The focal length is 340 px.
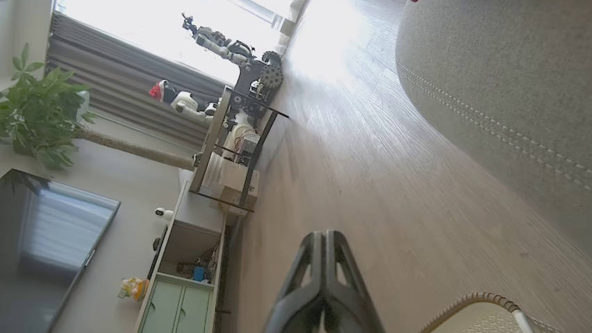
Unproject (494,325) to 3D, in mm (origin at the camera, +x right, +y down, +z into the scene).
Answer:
(247, 199, 404)

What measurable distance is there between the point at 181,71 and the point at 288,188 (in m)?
2.62

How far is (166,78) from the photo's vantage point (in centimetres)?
394.8

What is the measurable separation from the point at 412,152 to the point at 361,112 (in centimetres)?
43.7

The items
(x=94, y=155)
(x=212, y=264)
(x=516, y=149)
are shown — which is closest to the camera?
(x=516, y=149)

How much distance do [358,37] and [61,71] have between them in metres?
3.27

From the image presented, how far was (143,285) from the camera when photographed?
85.38 inches

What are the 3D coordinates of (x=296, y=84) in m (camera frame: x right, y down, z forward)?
(0.005, -0.620, 2.696)

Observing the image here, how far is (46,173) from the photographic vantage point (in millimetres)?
3171

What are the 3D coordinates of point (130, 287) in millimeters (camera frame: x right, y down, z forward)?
(-990, 730, 2101)

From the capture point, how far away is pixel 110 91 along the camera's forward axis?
3.97 metres

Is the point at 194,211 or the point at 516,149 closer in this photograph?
the point at 516,149

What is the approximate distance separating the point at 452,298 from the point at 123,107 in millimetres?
4175

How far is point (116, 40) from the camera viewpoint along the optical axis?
384.2 cm

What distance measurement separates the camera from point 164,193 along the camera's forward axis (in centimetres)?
325.7

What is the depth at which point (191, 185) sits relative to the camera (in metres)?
2.48

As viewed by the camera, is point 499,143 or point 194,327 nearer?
point 499,143

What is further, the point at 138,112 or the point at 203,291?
the point at 138,112

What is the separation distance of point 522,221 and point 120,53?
4.20m

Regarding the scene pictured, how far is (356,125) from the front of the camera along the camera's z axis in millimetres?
1323

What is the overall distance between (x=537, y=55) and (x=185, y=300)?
2.05 meters

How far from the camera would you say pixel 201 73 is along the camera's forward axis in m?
3.92

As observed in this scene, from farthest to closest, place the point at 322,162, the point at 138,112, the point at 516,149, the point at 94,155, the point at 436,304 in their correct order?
the point at 138,112
the point at 94,155
the point at 322,162
the point at 436,304
the point at 516,149
